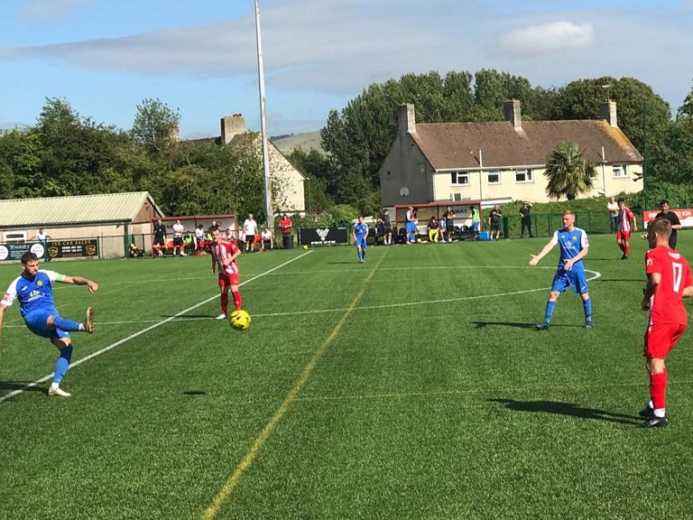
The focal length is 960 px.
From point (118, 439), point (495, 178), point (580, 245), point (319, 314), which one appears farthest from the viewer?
point (495, 178)

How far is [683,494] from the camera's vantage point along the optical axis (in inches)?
270

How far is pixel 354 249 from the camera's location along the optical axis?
46.6 metres

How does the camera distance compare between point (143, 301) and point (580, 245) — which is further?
point (143, 301)

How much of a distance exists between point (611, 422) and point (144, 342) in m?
9.75

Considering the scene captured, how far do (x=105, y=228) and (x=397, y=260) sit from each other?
2936cm

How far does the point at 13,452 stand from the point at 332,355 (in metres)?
5.77

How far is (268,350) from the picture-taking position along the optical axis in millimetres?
15050

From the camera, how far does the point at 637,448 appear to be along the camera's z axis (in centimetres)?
812

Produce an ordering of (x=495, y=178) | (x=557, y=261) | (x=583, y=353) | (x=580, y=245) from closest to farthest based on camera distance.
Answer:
(x=583, y=353)
(x=580, y=245)
(x=557, y=261)
(x=495, y=178)

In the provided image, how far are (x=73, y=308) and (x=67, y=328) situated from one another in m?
12.4

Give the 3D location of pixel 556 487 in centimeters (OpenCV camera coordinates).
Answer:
(159, 172, 718)

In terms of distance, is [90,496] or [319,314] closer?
[90,496]

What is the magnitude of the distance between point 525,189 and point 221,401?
70686 mm

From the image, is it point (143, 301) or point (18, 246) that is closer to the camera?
point (143, 301)

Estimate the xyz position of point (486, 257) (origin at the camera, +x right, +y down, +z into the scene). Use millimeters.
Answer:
(5080, -82, 34460)

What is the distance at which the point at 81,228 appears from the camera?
6051 centimetres

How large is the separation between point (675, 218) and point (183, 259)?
28156 millimetres

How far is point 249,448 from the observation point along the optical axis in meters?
8.88

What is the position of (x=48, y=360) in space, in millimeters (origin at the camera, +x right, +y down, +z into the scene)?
(-4760, 1607, 15404)

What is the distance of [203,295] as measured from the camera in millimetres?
25356

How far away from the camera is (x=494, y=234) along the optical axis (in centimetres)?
5057

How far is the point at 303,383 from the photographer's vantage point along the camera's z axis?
12.1 m
